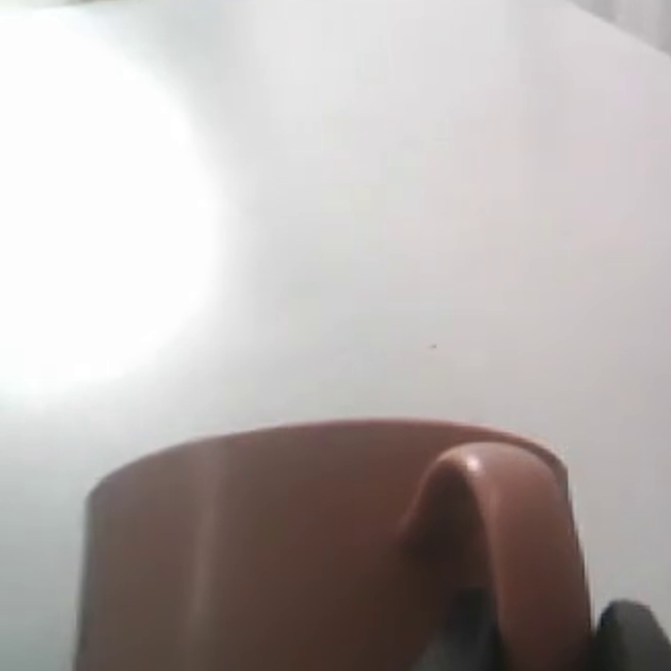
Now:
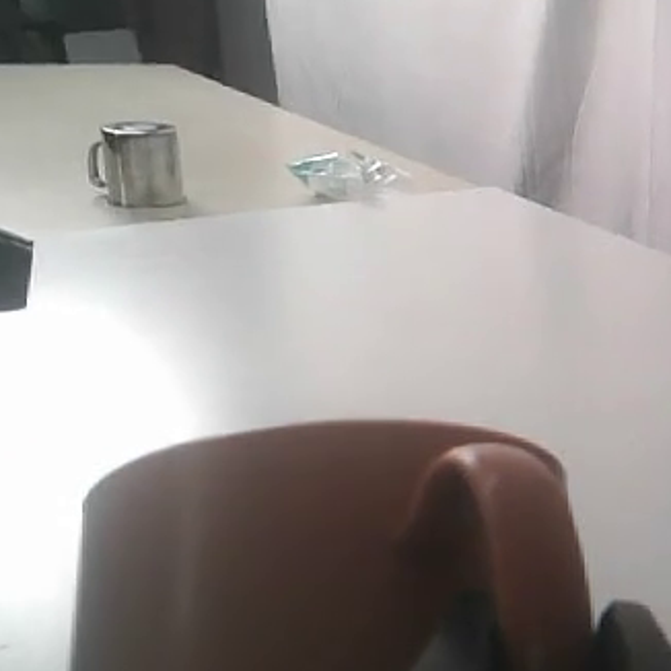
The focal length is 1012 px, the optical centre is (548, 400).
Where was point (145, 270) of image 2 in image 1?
[99, 68]
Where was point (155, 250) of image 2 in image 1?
[107, 38]
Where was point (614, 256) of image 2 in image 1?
[592, 43]
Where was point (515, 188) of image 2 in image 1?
out of view
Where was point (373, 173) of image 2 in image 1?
out of view
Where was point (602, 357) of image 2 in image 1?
[573, 184]
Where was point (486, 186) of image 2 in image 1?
out of view
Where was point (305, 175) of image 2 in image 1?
out of view
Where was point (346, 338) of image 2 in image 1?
[314, 160]
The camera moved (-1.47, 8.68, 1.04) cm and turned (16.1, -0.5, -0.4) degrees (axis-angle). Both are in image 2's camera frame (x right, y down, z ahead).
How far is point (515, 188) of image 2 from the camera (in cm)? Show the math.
Match in image 1: out of view, so can't triangulate
Depth: about 131.9 cm
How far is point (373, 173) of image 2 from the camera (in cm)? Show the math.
Match in image 1: out of view, so can't triangulate
Depth: about 128.9 cm
